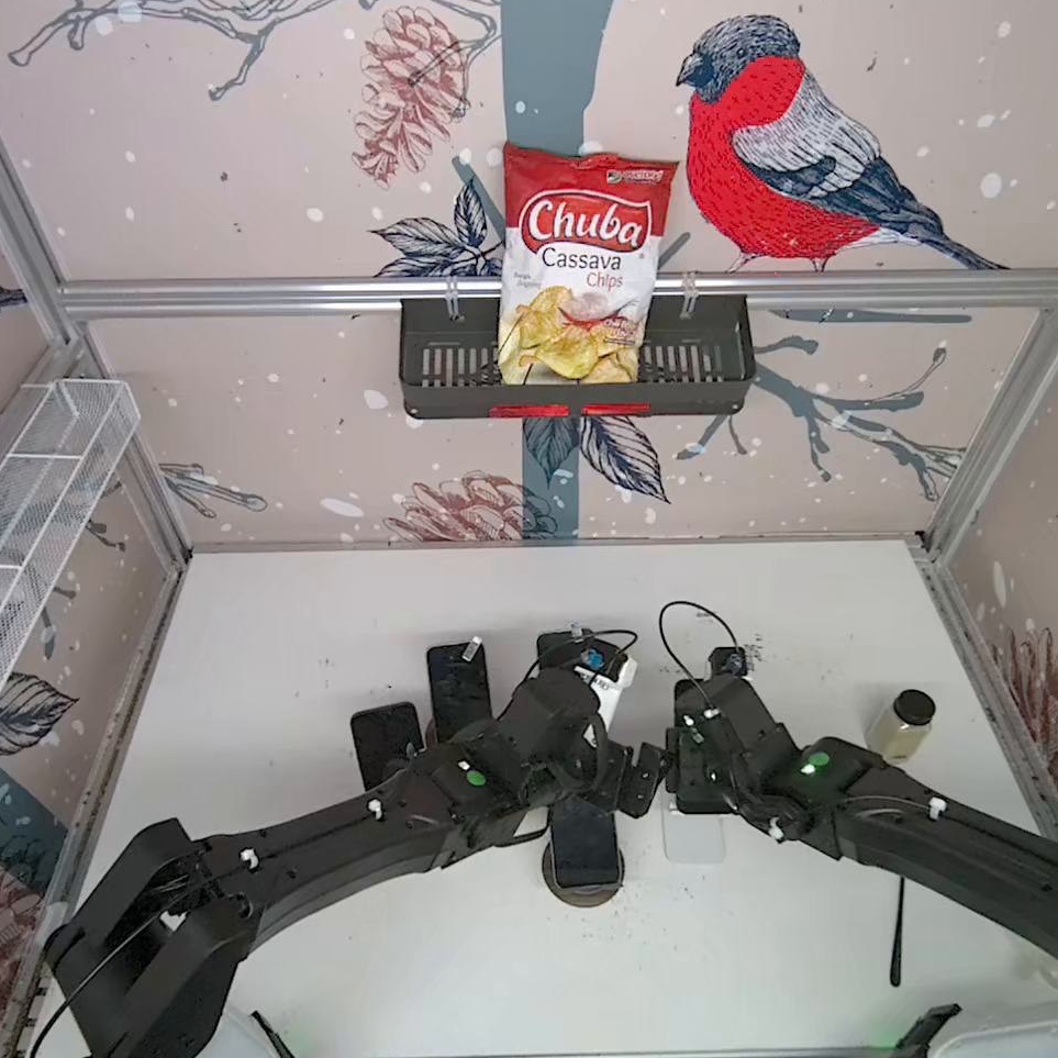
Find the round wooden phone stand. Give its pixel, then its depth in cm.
(585, 897), 87.6 cm
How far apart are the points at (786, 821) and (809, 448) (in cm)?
72.9
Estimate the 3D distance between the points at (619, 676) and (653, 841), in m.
0.28
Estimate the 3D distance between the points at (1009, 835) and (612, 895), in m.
0.46
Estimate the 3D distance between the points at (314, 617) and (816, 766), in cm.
76.5
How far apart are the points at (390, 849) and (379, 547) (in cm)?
79.4
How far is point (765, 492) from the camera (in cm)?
122.5
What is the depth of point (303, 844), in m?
0.50
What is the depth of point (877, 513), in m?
1.23
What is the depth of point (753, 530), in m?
1.27
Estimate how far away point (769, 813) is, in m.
0.61
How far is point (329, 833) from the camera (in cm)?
51.6
